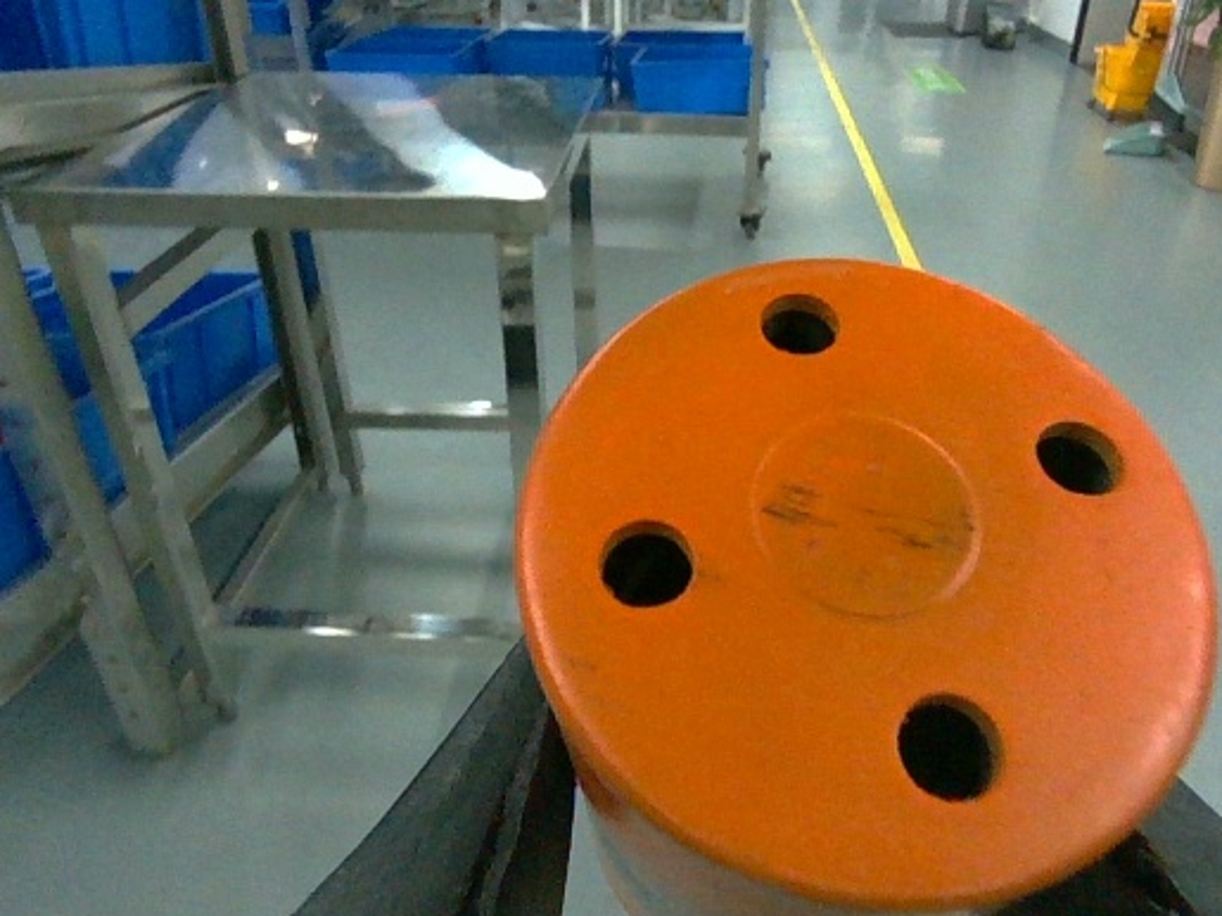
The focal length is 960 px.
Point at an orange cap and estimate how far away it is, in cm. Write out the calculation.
Location: (867, 594)
Opposite edges: (539, 442), (1194, 733)
Size in pixels = sqrt((1194 - 539)^2 + (733 - 442)^2) = 717 px
Real size: about 4.9 cm
Depth = focal length * real size / size in pixels = 960 * 4.9 / 717 = 6.6 cm
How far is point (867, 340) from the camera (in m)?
0.067
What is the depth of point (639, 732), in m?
0.064
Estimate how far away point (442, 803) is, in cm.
7.0
